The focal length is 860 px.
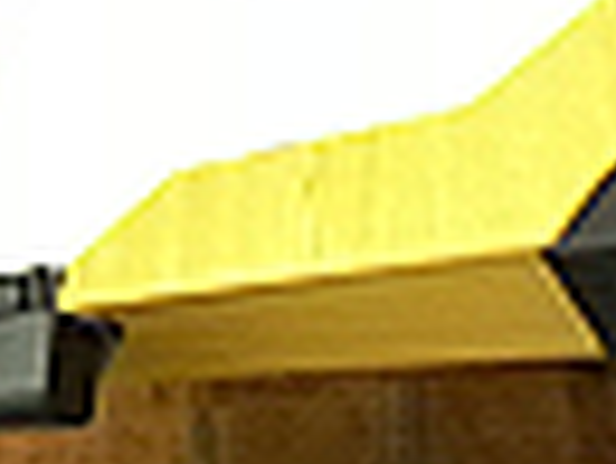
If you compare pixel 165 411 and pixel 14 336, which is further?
pixel 165 411

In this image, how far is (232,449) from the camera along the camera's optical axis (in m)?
1.24

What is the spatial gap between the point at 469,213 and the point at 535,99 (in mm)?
49

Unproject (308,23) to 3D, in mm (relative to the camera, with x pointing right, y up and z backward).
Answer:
(-1, 100, -412)

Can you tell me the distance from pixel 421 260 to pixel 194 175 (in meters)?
0.12

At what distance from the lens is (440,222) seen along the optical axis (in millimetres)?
327

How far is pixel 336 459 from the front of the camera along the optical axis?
116.5 cm

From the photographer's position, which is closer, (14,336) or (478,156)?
(478,156)

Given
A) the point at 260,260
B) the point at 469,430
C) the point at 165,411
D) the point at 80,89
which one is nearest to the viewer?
the point at 260,260

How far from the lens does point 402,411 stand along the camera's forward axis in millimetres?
1147

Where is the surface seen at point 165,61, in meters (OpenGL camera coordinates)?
(-0.076, 0.091, -0.450)

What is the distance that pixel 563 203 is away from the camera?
30.6 centimetres

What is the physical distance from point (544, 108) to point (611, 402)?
794 millimetres

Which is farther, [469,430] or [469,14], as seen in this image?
[469,430]

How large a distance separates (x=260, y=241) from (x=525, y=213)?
0.11m

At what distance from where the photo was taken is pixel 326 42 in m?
0.40

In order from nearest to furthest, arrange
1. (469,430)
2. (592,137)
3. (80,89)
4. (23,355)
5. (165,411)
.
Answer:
(592,137)
(23,355)
(80,89)
(469,430)
(165,411)

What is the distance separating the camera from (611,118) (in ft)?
1.02

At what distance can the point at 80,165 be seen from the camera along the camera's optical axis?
1.472 feet

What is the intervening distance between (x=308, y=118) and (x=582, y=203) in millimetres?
135

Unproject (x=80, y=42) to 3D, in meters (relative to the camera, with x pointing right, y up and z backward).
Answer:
(-0.134, 0.112, -0.492)

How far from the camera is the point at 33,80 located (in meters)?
0.50

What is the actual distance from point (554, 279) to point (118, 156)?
224 mm
